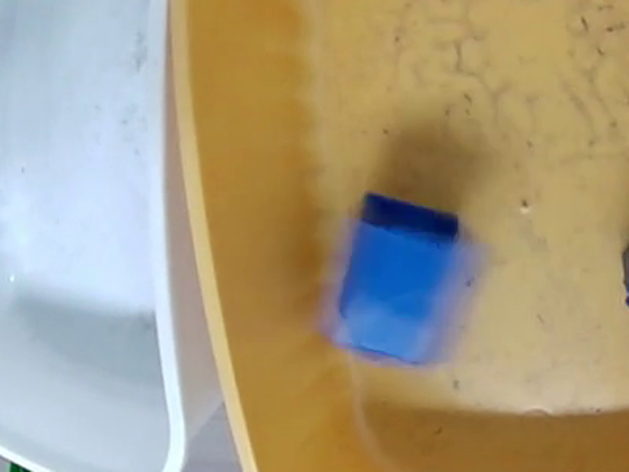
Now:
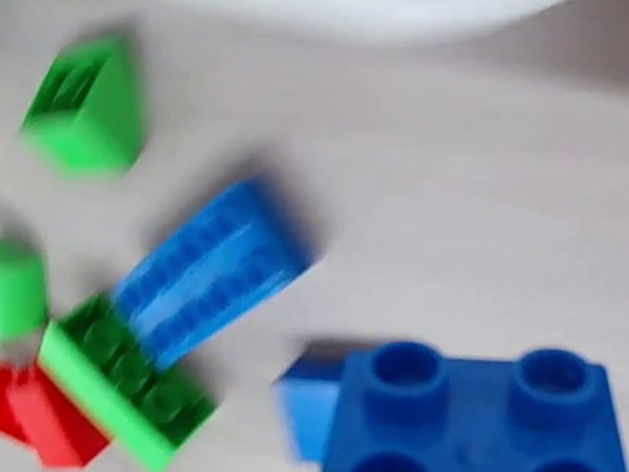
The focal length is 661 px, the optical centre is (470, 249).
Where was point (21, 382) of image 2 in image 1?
out of view
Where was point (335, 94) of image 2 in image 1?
hidden
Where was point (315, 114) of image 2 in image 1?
out of view
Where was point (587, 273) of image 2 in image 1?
out of view
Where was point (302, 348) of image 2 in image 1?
out of view
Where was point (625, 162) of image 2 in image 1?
out of view
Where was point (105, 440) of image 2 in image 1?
out of view
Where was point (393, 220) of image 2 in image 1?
out of view
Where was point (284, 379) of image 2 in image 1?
out of view
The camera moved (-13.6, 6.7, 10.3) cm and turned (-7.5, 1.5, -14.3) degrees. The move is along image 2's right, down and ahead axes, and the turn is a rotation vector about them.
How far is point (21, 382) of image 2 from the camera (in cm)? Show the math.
Match in image 1: out of view, so can't triangulate
Depth by eye: about 20.8 cm
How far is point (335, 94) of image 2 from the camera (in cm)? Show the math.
Match in image 1: hidden, so can't triangulate
Depth by eye: about 17.4 cm
